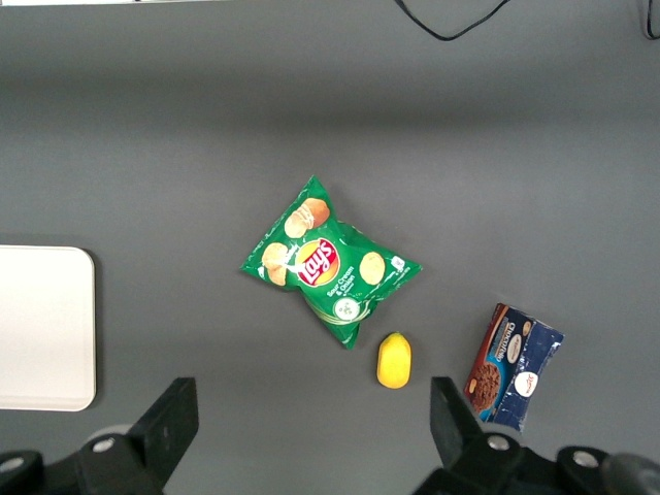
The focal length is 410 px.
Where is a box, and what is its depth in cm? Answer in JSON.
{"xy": [519, 344], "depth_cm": 53.9}
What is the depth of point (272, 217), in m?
0.589
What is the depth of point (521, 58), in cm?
57.5
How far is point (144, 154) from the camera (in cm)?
57.8
